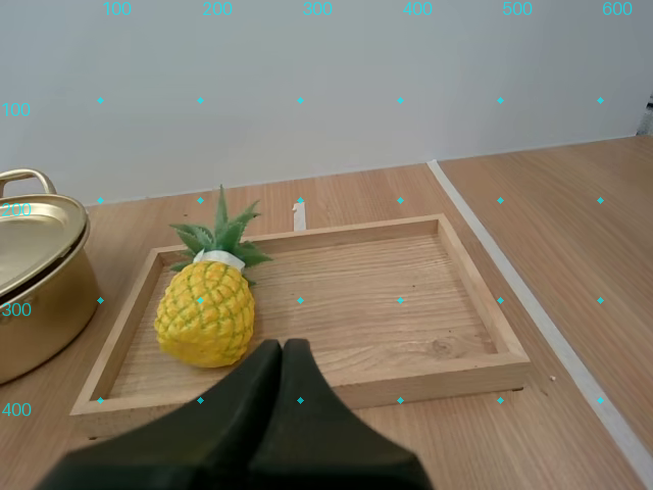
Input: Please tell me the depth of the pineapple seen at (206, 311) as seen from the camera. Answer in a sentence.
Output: The estimated depth of the pineapple seen at (206, 311) from the camera is 227 millimetres.
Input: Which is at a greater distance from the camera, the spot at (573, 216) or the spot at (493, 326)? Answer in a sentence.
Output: Between the spot at (573, 216) and the spot at (493, 326), the more distant from the lens is the spot at (573, 216).
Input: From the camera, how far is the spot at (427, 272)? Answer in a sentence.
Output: The spot at (427, 272) appears at a camera distance of 314 millimetres.
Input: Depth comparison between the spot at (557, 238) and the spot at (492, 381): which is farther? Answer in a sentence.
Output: In terms of distance to the camera, between the spot at (557, 238) and the spot at (492, 381) the larger belongs to the spot at (557, 238).
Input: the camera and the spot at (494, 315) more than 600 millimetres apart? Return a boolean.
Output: false
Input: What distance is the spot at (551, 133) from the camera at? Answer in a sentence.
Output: The spot at (551, 133) appears at a camera distance of 481 millimetres.
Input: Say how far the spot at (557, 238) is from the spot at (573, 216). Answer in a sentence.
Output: The straight-line distance between the spot at (557, 238) and the spot at (573, 216) is 42 millimetres.
